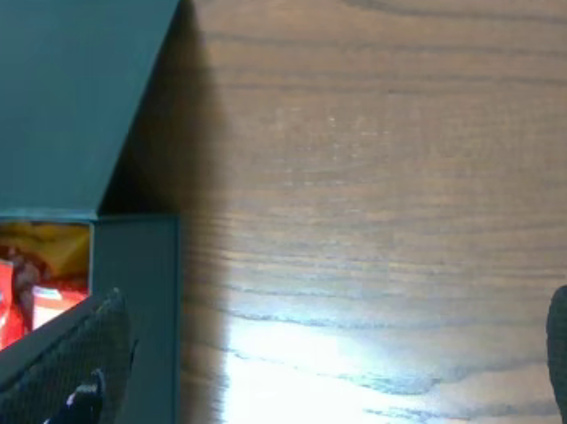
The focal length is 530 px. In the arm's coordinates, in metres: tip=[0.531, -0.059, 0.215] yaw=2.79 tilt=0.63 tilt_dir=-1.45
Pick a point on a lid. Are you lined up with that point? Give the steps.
Lid: at (8, 147)
Spot straight below the gripper: (452, 242)
Offset right in the picture ≈ -0.272 m
Offset up in the picture ≈ 0.055 m
Picture right, in the arm's axes = (cos(yaw), sin(yaw)) = (cos(2.79), sin(2.79)) = (-0.939, 0.344)
Picture up, in the arm's axes = (-sin(yaw), cos(yaw)) = (-0.344, -0.939)
Move = offset right × picture right + offset up × picture up = -0.272 × (-0.939, 0.344) + 0.055 × (-0.344, -0.939) = (0.236, -0.145) m
New position = tip + move = (0.531, -0.059) + (0.236, -0.145) = (0.767, -0.204) m
Distance to move = √(0.236² + (-0.145)²) = 0.277 m
Lined up (within 0.02 m)? 0.277 ≥ 0.02, so no
